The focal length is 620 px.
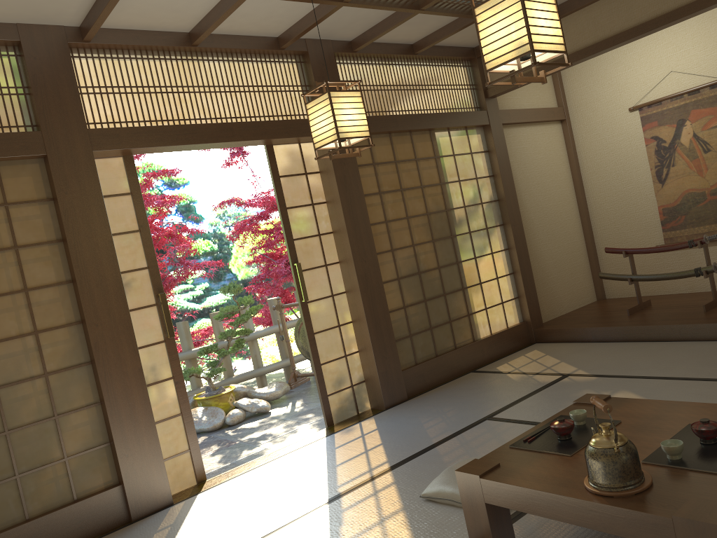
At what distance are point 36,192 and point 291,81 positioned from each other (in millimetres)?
2082

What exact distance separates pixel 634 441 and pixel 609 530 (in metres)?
0.54

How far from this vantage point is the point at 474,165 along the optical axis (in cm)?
607

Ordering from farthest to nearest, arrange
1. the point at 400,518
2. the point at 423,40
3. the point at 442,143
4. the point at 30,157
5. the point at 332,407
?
the point at 442,143
the point at 423,40
the point at 332,407
the point at 30,157
the point at 400,518

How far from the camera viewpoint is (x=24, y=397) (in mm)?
3495

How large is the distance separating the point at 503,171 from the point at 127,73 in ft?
12.0

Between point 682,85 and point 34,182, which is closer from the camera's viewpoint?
point 34,182

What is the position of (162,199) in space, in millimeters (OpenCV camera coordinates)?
(-2347, -833, 7421)

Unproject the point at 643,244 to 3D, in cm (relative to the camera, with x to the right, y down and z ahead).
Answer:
(306, -27, 666)

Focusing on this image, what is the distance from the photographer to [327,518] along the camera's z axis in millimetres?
3148

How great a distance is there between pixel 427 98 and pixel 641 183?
101 inches

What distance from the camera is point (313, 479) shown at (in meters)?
3.74

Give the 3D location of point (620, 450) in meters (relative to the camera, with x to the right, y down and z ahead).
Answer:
(0.86, 0.59, 2.03)

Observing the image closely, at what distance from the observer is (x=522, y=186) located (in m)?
6.49

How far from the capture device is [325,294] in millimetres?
4969

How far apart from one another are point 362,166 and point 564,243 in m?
2.83

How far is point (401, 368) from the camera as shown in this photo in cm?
523

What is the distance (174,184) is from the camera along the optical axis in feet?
35.1

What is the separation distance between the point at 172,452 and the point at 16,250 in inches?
63.0

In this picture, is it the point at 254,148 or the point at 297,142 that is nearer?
the point at 297,142

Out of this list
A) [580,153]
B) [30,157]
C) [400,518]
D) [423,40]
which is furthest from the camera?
[580,153]

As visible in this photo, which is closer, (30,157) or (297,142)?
(30,157)

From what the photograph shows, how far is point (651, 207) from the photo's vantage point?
652 cm
